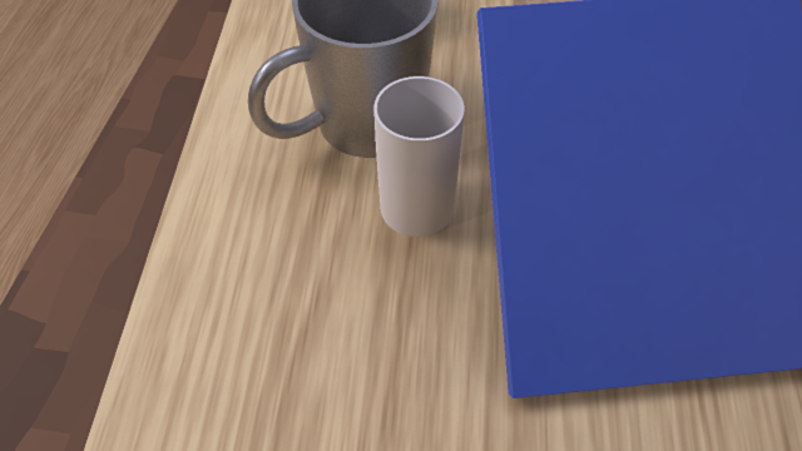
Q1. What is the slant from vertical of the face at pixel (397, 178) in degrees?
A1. around 1°

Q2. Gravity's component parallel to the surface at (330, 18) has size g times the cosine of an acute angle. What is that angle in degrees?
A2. around 4°

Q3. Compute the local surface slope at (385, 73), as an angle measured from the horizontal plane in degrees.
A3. around 86°

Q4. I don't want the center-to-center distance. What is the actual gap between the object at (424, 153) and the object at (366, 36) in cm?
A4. around 1.6 centimetres

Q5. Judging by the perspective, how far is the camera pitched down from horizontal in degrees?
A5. around 53°

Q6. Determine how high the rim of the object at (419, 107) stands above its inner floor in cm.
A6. around 8.3 centimetres

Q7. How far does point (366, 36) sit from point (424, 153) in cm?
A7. around 14.6 centimetres

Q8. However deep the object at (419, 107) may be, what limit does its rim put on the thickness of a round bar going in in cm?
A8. around 4.6 centimetres

